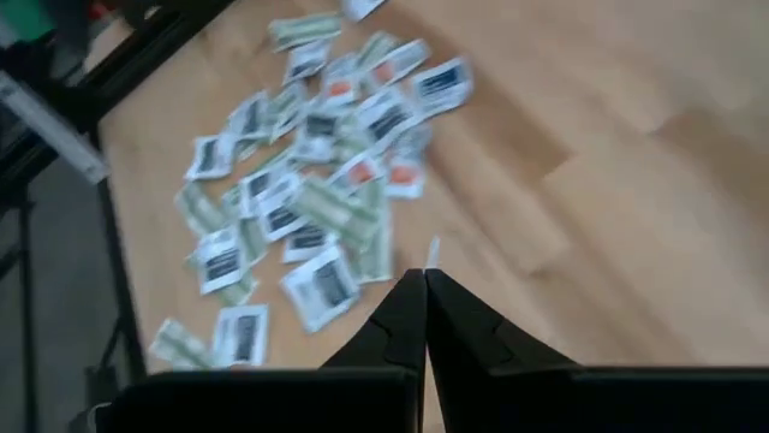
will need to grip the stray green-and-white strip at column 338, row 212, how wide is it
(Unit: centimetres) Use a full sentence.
A grasp on the stray green-and-white strip at column 338, row 212 requires a jaw opening of about 3.3 centimeters.

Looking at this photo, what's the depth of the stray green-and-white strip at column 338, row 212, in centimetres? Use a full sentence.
The camera is separated from the stray green-and-white strip at column 338, row 212 by 32.9 centimeters.

